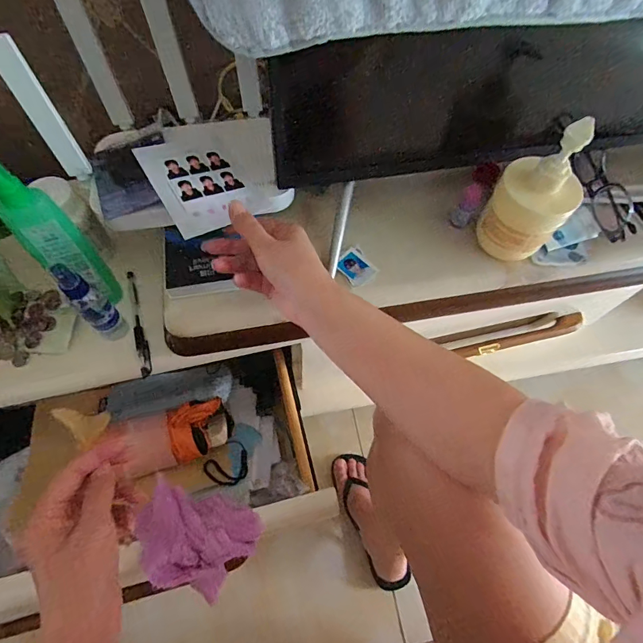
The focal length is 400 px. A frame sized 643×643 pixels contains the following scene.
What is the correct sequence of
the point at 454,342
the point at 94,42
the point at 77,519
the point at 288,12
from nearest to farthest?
1. the point at 288,12
2. the point at 77,519
3. the point at 94,42
4. the point at 454,342

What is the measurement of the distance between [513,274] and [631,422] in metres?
0.73

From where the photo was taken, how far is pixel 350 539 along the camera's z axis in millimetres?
758

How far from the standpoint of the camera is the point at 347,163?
1.478ft

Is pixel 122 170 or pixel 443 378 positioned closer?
pixel 443 378

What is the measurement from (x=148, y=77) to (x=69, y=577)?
52.9cm

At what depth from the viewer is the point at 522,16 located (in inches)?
11.41

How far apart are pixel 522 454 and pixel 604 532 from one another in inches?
2.61

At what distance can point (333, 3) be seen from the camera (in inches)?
10.28

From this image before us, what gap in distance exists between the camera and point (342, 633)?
0.72m

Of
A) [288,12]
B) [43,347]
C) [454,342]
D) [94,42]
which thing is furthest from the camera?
[454,342]

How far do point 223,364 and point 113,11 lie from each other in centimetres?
44.9

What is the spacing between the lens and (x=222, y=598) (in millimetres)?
739

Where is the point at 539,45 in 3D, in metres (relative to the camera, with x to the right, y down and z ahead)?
(0.218, -0.276, 0.403)

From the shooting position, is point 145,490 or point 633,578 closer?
point 633,578

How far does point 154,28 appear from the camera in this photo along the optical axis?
1.278 ft

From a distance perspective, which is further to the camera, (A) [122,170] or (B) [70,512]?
(A) [122,170]

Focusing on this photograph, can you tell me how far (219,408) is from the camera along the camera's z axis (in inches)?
21.53

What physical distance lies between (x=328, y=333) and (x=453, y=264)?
0.764 ft

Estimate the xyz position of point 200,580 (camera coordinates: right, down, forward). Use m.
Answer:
(-0.124, 0.267, 0.415)

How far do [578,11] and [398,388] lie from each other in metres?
0.31

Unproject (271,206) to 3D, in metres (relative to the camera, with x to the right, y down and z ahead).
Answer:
(-0.054, -0.125, 0.438)

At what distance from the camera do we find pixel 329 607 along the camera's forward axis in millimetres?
744
